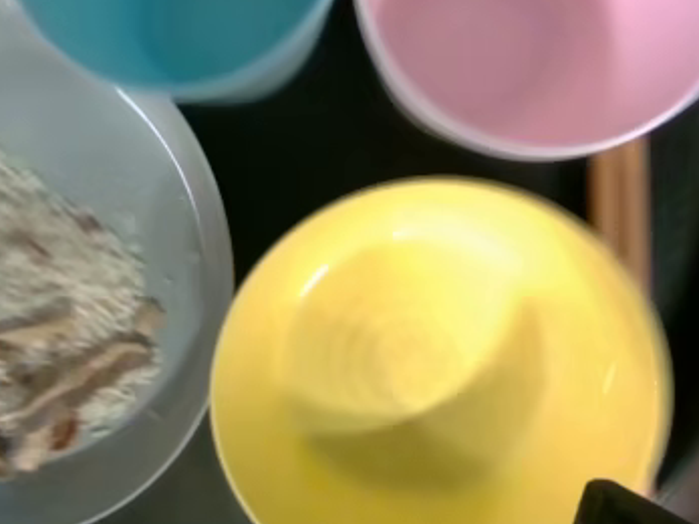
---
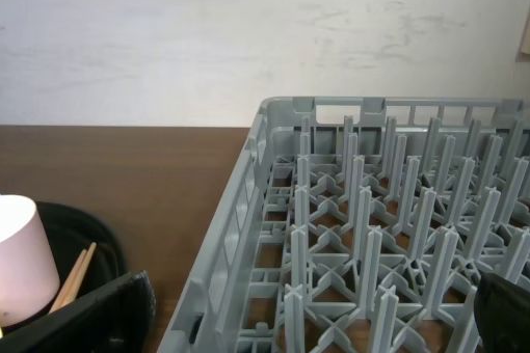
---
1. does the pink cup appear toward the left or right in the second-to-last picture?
right
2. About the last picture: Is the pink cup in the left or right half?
left
